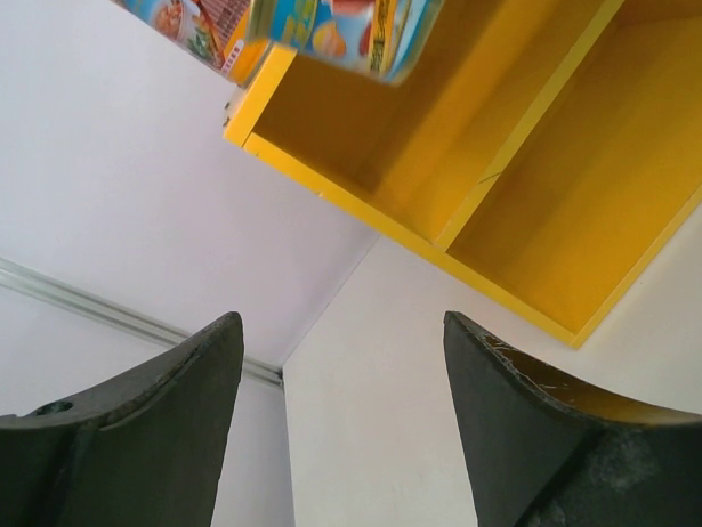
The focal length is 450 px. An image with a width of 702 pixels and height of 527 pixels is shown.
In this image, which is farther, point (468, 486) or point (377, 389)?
point (377, 389)

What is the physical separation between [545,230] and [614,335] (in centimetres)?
14.3

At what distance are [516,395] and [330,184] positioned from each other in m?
0.21

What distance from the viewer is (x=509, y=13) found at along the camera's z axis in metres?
0.38

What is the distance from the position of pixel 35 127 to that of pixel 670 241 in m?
0.83

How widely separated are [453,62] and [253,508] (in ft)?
2.25

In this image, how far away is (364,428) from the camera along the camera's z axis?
60.9 cm

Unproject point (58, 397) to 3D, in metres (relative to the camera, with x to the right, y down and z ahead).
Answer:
(-0.434, 0.199, 0.649)

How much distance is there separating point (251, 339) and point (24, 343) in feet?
1.29

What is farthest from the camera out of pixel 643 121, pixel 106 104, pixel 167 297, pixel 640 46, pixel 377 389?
pixel 167 297

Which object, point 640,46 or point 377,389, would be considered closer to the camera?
point 640,46

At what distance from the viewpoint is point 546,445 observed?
0.07m

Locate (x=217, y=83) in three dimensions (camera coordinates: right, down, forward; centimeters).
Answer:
(-20.9, -28.1, 69.2)

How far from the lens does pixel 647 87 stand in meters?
0.45

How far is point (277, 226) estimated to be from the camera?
82.2 cm

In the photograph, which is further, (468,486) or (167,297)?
(167,297)

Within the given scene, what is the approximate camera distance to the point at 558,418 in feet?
0.23

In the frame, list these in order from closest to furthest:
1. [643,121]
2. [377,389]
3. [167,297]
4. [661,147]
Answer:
[661,147], [643,121], [377,389], [167,297]

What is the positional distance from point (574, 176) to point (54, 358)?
30.96 inches

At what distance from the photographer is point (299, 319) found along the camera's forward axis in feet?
3.05

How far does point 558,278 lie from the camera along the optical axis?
0.44m

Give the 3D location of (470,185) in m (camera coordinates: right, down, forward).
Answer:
(0.084, -0.055, 0.313)

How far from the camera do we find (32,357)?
2.211 feet
